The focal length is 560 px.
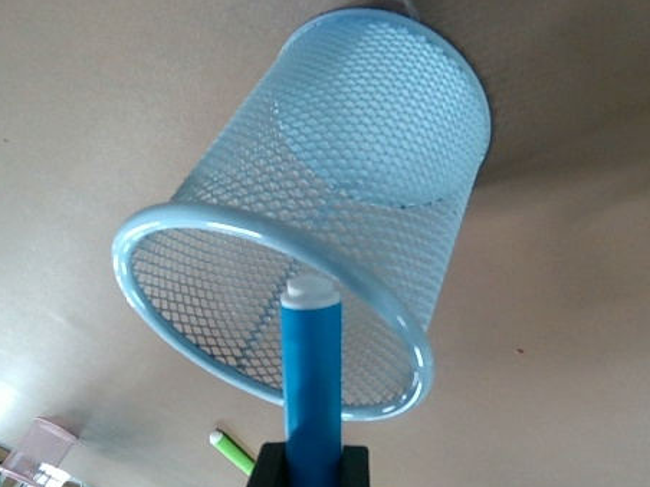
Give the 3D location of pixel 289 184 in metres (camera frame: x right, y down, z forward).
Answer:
(-0.008, -0.013, 0.125)

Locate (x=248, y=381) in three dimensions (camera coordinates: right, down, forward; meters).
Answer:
(-0.025, 0.045, 0.180)

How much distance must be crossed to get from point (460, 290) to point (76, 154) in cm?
20.8

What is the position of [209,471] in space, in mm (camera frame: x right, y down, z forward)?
(-170, 336, 806)

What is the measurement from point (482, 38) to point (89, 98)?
17.8 centimetres

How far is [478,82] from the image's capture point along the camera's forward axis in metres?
0.17

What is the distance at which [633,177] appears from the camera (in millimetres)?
178

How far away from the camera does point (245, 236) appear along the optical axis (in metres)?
0.11

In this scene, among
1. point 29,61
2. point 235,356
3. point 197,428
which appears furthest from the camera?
point 197,428

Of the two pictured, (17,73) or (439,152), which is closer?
(439,152)

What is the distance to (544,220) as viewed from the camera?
20.7 centimetres

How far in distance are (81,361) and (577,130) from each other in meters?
0.57

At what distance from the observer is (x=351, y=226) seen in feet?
0.40

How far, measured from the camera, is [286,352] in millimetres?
136

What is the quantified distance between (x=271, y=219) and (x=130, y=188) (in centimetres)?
21.0

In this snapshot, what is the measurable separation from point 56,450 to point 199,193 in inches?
41.70

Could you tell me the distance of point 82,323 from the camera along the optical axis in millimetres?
503

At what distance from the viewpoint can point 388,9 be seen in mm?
170

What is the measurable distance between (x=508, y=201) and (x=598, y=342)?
9.2cm

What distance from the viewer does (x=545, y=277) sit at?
229mm

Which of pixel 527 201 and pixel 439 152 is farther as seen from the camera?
pixel 527 201

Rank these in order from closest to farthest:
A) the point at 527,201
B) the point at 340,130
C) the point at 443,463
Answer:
the point at 340,130 < the point at 527,201 < the point at 443,463

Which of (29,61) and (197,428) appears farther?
(197,428)
